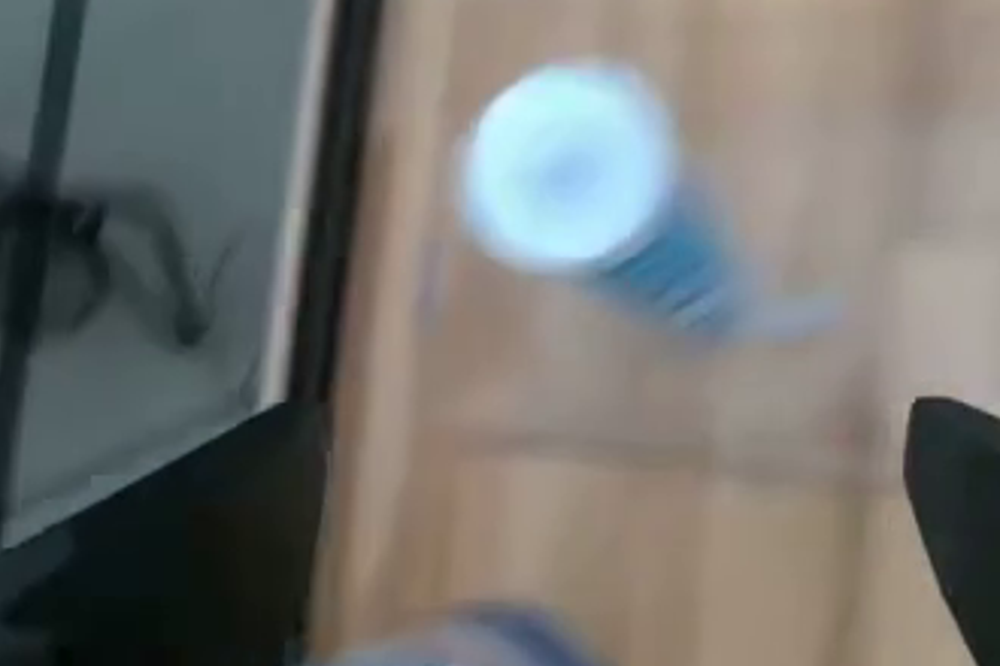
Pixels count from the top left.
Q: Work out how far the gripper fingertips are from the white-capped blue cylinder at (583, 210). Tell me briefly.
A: The gap is 0.119 m.
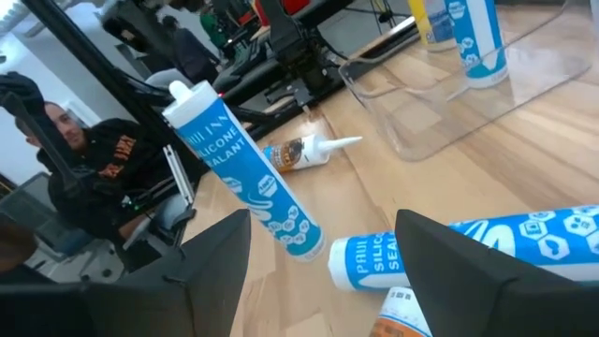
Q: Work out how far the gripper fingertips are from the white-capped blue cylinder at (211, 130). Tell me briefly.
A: The gap is 0.177 m.
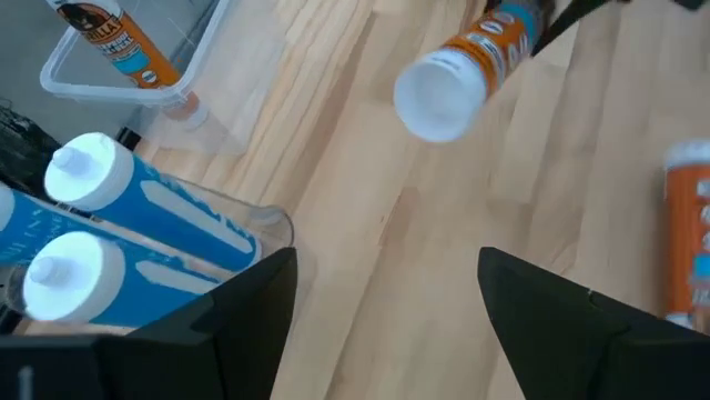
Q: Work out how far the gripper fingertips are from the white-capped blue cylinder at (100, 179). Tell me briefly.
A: The gap is 0.194 m.
